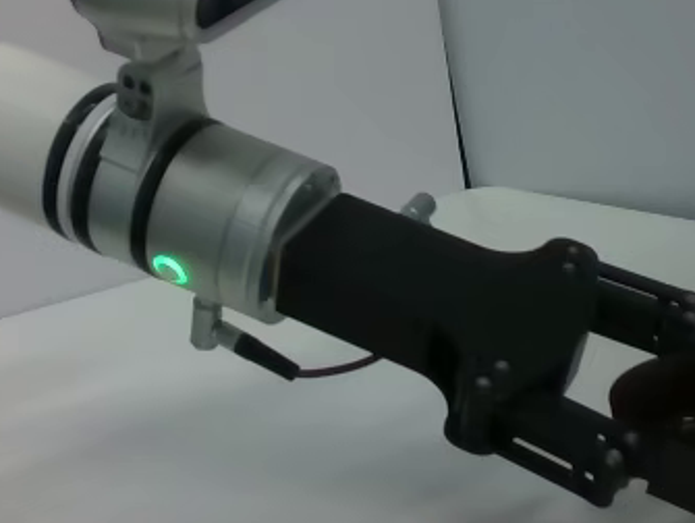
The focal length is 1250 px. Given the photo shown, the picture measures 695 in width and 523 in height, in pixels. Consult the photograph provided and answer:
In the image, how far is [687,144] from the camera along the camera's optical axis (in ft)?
2.56

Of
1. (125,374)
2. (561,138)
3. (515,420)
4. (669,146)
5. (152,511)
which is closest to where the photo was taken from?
(515,420)

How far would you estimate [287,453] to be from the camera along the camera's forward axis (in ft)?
1.73

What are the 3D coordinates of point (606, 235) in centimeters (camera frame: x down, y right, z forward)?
(-1.6, 16.2, 77.7)

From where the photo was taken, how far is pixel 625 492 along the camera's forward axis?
1.444 ft

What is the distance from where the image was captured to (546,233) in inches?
31.68

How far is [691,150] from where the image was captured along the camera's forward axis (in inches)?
30.76

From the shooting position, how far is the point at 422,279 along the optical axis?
38.1 centimetres

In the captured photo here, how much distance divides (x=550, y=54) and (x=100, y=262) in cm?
34.1

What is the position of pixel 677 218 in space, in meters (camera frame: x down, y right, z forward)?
(-0.027, 0.207, 0.780)

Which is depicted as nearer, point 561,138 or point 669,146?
point 669,146

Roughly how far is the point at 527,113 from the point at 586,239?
0.16 meters

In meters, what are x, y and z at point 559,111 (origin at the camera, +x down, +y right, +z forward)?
(-0.106, 0.149, 0.878)

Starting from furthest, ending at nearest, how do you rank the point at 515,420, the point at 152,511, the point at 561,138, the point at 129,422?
1. the point at 561,138
2. the point at 129,422
3. the point at 152,511
4. the point at 515,420

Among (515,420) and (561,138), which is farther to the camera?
(561,138)

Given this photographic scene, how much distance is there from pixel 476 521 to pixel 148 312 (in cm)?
39.0

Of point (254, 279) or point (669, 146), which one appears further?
point (669, 146)

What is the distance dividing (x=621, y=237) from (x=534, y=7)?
0.644 feet

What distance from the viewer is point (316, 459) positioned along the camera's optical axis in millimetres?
518

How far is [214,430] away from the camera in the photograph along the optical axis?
1.870ft

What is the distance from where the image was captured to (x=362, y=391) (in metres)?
0.58

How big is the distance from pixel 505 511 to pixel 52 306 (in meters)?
0.48

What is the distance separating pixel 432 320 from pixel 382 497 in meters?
0.12
